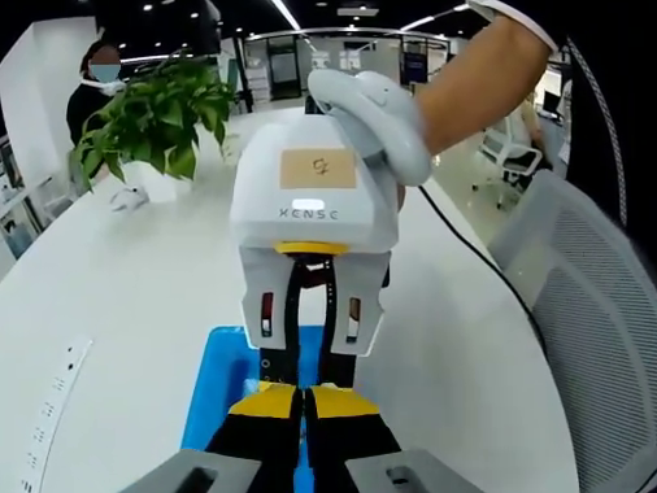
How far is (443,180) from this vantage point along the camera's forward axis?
7.924 ft

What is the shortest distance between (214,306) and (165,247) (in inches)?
7.55

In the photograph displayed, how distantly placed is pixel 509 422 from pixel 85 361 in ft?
1.602

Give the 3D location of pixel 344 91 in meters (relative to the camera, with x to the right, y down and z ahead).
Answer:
(0.007, -0.059, 0.092)

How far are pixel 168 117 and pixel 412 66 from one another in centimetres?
585.5

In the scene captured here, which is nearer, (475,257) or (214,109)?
(475,257)

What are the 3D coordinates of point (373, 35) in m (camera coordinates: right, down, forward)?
(1.099, -4.597, 4.626)

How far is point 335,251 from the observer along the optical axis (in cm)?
9.8

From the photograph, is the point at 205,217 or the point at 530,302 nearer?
the point at 530,302

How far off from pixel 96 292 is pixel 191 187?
14.23 inches

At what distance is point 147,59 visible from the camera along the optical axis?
3.585m

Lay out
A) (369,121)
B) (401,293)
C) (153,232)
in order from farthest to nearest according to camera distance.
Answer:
(153,232), (401,293), (369,121)

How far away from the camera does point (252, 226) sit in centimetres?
9.2

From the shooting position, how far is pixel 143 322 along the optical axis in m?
0.284

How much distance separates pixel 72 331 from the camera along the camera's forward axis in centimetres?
25.6

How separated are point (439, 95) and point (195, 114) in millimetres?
477

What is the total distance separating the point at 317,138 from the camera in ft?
0.309

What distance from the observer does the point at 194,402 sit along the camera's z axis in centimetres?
16.2

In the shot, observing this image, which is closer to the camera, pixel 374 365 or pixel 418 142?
pixel 418 142

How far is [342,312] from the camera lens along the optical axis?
0.154 meters

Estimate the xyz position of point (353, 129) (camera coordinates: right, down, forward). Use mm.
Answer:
(10, -45, 98)

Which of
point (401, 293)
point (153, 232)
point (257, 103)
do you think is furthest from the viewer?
point (257, 103)
